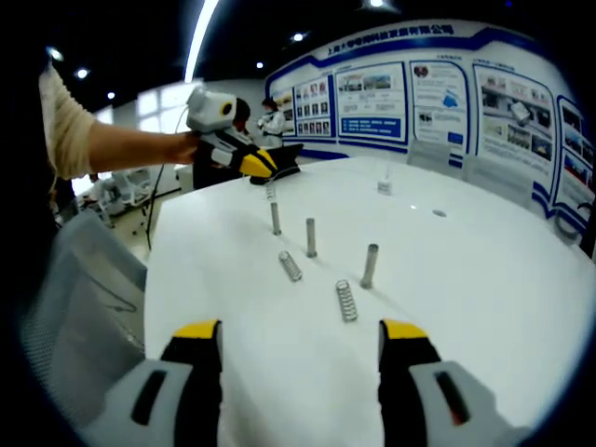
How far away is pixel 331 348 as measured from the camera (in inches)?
6.15

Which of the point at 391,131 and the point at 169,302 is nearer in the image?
the point at 169,302

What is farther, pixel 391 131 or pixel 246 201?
pixel 391 131

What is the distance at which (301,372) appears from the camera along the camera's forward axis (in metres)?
0.136

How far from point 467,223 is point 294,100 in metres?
3.872

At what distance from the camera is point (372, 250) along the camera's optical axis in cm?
19.7

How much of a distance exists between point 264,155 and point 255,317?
23.9 centimetres

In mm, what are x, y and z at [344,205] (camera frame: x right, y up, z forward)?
(102, 58, 451)

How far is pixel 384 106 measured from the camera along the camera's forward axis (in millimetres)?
1890

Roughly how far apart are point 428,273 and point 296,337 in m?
0.197

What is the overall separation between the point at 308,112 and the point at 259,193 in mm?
3207

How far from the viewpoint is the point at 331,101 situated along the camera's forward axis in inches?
100.30

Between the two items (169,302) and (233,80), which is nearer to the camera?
(169,302)

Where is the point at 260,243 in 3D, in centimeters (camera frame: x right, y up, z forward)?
(-6.8, -2.3, 32.6)

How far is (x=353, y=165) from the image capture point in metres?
0.878

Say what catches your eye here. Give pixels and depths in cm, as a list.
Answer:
- wall boards (372, 93): 192.4 cm

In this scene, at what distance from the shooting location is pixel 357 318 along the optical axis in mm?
181

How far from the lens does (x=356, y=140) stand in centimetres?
249.3
